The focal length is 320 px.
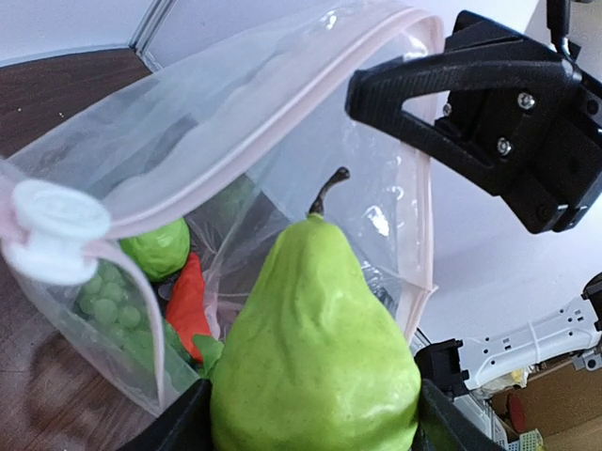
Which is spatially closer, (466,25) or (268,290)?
(268,290)

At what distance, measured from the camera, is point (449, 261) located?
554 mm

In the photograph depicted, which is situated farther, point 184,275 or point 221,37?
point 221,37

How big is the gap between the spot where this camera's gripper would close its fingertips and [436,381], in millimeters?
338

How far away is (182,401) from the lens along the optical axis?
76 millimetres

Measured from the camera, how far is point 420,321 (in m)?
0.640

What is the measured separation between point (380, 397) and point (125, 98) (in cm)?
48.5

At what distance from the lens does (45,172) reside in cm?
25.6

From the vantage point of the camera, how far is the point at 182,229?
0.294 m

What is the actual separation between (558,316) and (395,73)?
39.8 cm

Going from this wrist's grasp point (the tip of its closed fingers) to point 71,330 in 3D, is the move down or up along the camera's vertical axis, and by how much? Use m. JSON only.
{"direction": "down", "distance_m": 0.031}

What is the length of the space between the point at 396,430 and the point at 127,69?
0.589 meters

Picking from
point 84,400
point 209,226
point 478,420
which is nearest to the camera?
point 84,400

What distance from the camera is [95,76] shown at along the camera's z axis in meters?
0.370

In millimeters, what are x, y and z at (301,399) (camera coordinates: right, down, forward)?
(-2, 37, 64)

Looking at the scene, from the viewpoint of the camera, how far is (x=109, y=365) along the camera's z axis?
0.742 feet

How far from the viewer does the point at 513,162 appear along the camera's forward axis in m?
0.107

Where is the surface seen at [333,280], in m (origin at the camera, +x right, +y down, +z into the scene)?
(0.007, 0.012, 0.083)

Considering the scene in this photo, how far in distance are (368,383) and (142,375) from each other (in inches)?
10.28

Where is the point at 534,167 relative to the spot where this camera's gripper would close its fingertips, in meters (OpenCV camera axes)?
(0.093, -0.081, 0.014)

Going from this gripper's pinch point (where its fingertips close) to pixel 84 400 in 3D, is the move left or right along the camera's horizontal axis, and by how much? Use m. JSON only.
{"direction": "left", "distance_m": 0.188}

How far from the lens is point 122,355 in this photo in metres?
0.241

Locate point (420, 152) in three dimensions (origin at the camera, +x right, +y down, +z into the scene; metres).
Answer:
(0.043, -0.032, 0.114)

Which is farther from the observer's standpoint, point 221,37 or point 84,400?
point 221,37

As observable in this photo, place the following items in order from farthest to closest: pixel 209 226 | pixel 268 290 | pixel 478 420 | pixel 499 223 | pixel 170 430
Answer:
pixel 478 420
pixel 499 223
pixel 209 226
pixel 268 290
pixel 170 430

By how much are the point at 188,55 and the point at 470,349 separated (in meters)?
0.667

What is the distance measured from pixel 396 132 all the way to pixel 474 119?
0.042 meters
